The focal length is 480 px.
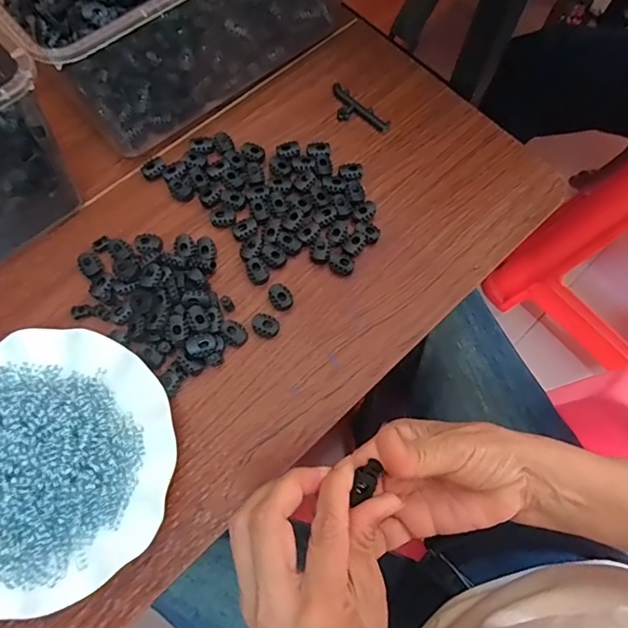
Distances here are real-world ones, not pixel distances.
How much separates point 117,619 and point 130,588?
0.74 inches

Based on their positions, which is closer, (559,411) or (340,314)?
(340,314)

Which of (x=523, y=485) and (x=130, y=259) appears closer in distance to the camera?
(x=523, y=485)

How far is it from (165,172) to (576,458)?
392 mm

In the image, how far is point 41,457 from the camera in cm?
32.2

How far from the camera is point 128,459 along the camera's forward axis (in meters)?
0.336

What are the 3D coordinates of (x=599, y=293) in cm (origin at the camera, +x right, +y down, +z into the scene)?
(61.1, -4.3, 103.3)

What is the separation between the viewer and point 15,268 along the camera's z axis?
408 millimetres

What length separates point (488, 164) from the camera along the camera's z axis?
17.82 inches

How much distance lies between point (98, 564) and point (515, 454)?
0.901 feet

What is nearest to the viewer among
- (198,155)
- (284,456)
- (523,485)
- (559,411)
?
(523,485)

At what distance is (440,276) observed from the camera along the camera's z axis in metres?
0.410

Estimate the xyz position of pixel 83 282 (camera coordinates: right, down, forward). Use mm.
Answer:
(-190, -26, 398)

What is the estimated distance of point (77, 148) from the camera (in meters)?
0.448

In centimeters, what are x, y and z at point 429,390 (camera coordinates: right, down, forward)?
(12.4, 8.1, 51.6)

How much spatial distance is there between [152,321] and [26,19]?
0.342 metres

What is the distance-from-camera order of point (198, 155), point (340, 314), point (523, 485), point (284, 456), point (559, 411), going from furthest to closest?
point (559, 411) → point (198, 155) → point (340, 314) → point (284, 456) → point (523, 485)

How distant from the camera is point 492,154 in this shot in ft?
1.501

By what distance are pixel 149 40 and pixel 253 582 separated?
44.3cm

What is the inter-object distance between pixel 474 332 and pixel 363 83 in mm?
275

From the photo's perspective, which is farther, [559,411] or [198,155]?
[559,411]

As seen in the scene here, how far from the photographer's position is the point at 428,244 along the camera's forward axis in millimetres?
424

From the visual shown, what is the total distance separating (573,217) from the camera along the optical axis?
0.774 meters
